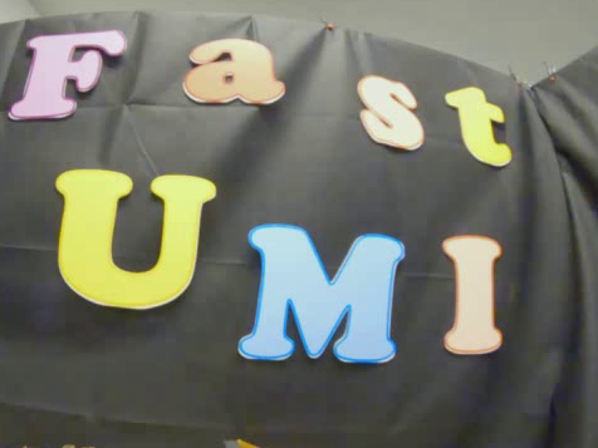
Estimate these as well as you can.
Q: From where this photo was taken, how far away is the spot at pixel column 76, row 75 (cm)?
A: 90.0 centimetres
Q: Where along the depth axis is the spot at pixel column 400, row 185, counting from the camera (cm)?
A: 101.2 centimetres
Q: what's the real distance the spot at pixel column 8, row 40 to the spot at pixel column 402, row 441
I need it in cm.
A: 166.7 centimetres
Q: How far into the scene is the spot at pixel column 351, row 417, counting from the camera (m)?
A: 0.835 metres
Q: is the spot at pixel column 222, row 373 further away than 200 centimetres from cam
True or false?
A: false
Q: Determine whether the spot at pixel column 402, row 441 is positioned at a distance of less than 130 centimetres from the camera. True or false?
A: true
